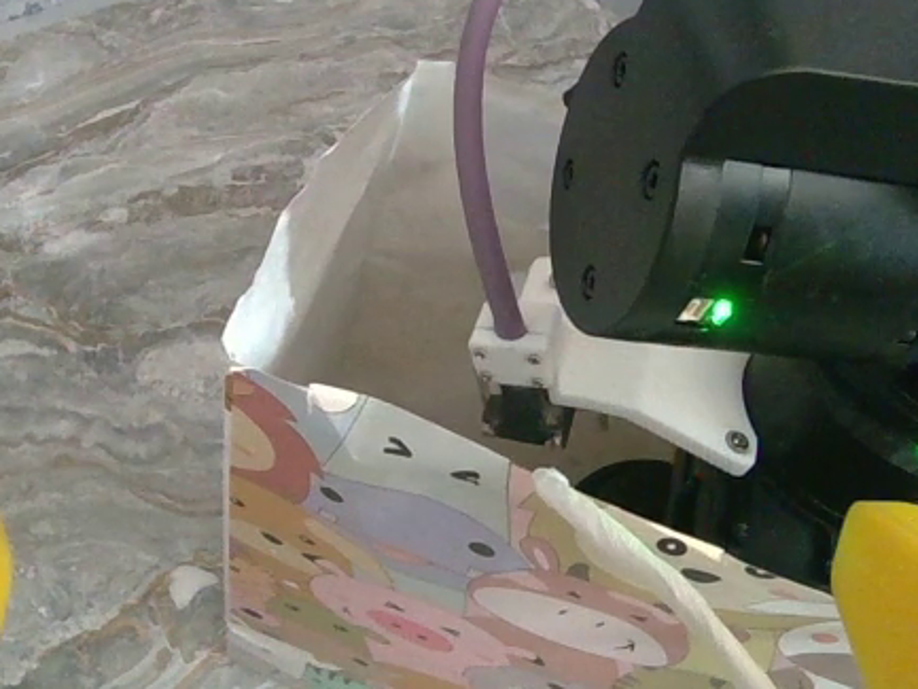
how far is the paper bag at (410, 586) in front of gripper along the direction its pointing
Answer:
9.8 cm
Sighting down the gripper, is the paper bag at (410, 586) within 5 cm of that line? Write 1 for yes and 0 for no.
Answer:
0
